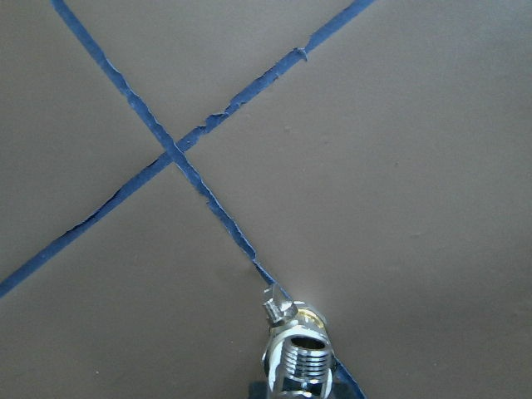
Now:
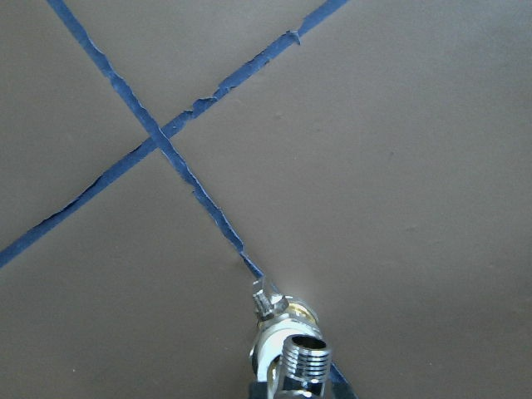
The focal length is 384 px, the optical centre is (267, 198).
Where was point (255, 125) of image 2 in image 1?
[265, 138]
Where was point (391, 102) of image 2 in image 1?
[395, 115]
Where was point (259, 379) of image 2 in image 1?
[270, 382]
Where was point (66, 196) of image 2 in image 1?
[88, 208]
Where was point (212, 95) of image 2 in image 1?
[224, 110]
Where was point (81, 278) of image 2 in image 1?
[103, 286]
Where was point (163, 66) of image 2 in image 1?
[177, 83]
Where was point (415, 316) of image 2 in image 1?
[420, 319]
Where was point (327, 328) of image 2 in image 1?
[335, 332]
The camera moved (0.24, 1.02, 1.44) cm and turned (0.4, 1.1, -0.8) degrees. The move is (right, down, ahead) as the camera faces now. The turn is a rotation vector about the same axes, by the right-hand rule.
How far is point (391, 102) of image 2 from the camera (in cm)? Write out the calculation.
Same point in image 1: (395, 115)
Lens distortion: small
Corrected for the turn = (395, 115) rotated by (-0.4, -1.1, 0.8) degrees = (388, 120)
Parallax in y = 120 − 102 = 18 px
Pixels from centre = 120 − 198 = -78 px
Depth = (focal length × move down − pixels from centre × move ahead) ÷ parallax = (384 × 1.02 − (-78) × 1.44) ÷ 18 = (391.68 − (-112.32)) ÷ 18 = 504 ÷ 18 = 28.0 cm
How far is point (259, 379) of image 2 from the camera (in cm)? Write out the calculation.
Same point in image 1: (270, 382)
Lens distortion: small
Corrected for the turn = (270, 382) rotated by (-0.4, -1.1, 0.8) degrees = (260, 385)
Parallax in y = 385 − 379 = 6 px, too small to triangulate
Depth by eye ≈ 18.1 cm
